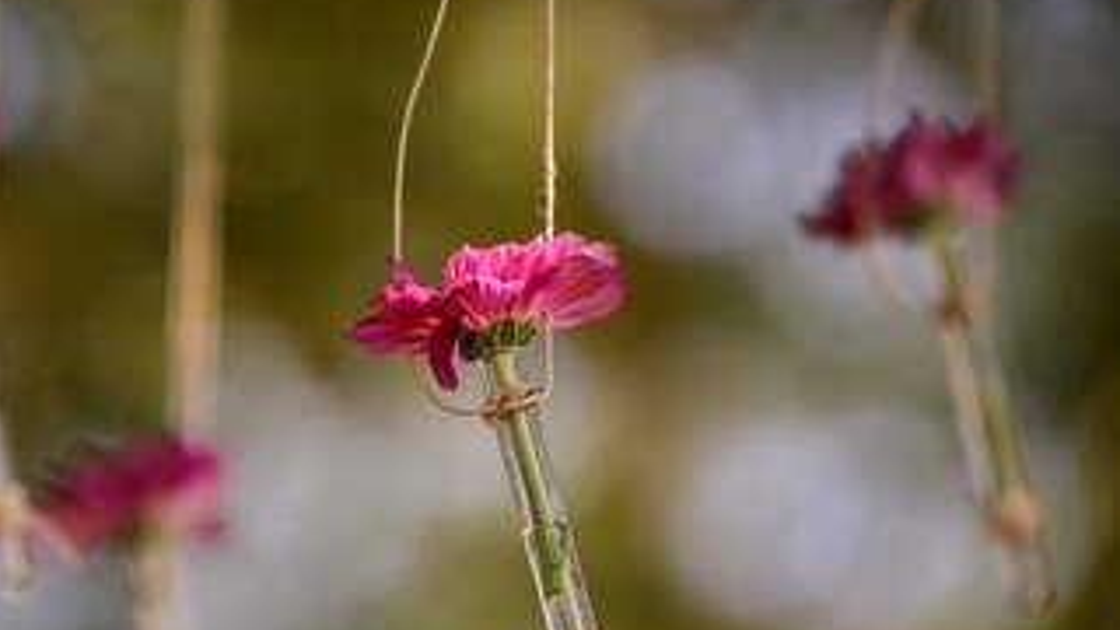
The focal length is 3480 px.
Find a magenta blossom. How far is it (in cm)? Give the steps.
Location: (491, 302)
Edge pixels: (348, 337), (617, 267)
Apparent size = sqrt((617 - 348)^2 + (337 - 267)^2) = 278 px
Actual size: about 5.8 cm
Depth = focal length * actual size / apparent size = 3480 * 5.8 / 278 = 72.6 cm
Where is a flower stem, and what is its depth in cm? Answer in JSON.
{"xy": [558, 572], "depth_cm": 71.9}
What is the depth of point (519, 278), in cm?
71.8
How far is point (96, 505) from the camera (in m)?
0.85
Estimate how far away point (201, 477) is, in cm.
84.5
